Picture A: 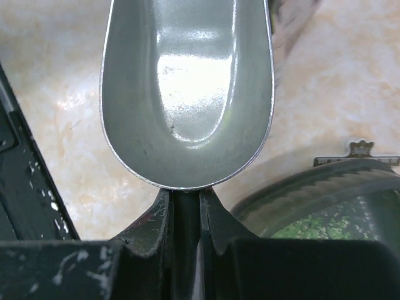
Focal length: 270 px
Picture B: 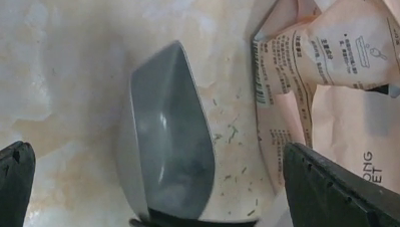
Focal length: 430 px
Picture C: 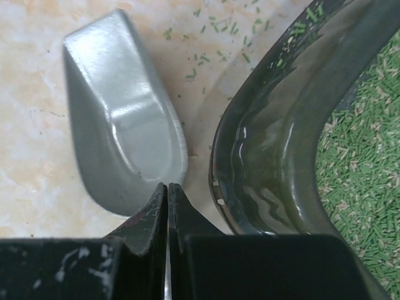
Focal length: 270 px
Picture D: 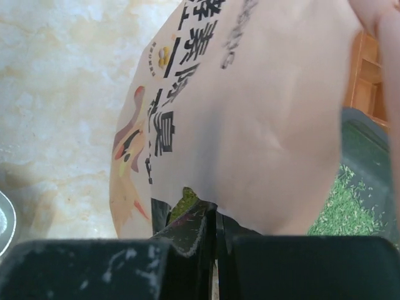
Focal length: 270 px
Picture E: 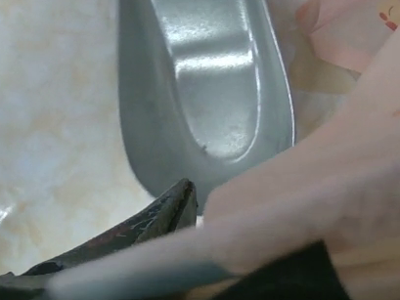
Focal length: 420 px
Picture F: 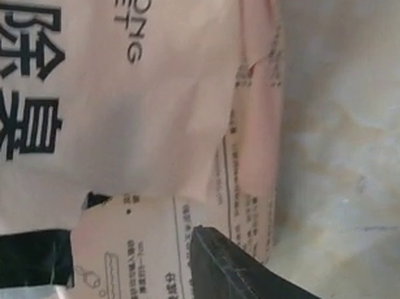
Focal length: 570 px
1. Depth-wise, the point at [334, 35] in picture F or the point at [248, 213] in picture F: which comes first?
The closer one is the point at [248, 213] in picture F.
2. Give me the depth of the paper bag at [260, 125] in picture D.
Somewhere near 3.3 inches.
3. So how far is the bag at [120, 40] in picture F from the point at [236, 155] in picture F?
That's roughly 3.0 inches.
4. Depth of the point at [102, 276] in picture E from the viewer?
That's 2.4 inches.
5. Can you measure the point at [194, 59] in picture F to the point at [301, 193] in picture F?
Best guess: 4.6 inches.
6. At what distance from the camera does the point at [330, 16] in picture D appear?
The camera is 3.1 inches from the point at [330, 16] in picture D.
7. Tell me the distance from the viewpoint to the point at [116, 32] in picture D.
I'd estimate 13.4 inches.
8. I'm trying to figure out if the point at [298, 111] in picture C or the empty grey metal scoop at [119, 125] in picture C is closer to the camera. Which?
the point at [298, 111] in picture C
